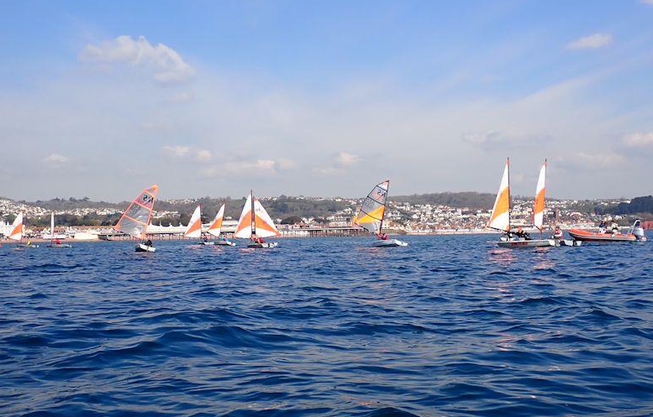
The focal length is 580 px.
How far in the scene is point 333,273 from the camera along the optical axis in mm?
32306

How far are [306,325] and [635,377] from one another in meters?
7.79

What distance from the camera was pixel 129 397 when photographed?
27.2 ft

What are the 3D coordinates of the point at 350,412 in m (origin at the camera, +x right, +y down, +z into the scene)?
(0.31, 2.67, 7.55)

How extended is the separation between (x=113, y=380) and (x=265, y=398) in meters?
2.71

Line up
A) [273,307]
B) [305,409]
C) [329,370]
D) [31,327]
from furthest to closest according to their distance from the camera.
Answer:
[273,307] → [31,327] → [329,370] → [305,409]

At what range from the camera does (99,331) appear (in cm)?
1385

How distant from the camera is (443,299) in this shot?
19.4 m

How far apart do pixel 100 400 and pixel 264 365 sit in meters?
3.07

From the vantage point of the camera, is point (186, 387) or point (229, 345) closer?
point (186, 387)

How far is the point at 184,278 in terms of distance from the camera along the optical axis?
30527mm

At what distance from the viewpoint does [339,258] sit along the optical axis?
49713 millimetres

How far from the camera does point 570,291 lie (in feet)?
68.6

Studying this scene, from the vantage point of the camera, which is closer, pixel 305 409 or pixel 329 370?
pixel 305 409

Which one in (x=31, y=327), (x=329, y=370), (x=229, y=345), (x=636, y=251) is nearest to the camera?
(x=329, y=370)

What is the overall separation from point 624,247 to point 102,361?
2318 inches

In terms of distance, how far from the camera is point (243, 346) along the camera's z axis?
40.1 feet

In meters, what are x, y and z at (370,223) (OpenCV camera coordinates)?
(5.05, 1.76, 66.77)

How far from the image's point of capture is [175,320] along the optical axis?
1549cm

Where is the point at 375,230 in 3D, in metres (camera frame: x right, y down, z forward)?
(5.72, 2.57, 67.89)

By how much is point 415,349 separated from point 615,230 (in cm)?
7400

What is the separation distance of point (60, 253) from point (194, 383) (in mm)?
73339
